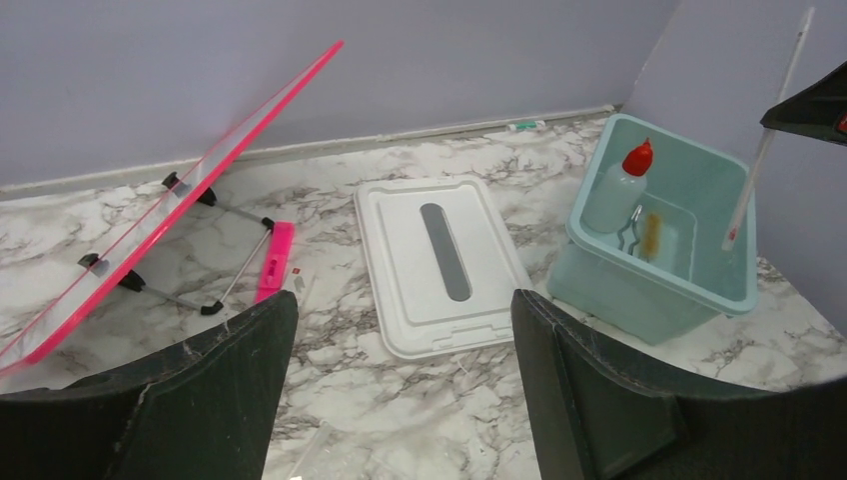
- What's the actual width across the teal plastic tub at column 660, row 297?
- I'd say 8.4 in.
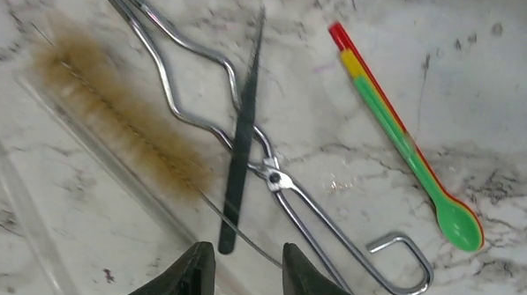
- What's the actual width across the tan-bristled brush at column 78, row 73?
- I'd say 1.1 in.
